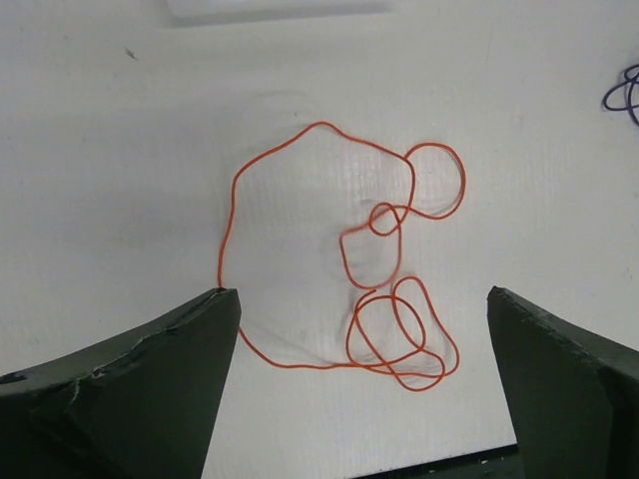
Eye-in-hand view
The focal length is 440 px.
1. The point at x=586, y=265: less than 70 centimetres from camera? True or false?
True.
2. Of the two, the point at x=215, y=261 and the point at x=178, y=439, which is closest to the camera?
The point at x=178, y=439.
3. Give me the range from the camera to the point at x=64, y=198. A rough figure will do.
24 centimetres.
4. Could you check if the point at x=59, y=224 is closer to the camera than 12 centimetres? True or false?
False.
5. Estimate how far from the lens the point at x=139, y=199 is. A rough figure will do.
24 centimetres.
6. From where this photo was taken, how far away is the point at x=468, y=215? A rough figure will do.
26 centimetres.
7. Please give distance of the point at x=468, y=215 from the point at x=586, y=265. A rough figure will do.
10 centimetres.
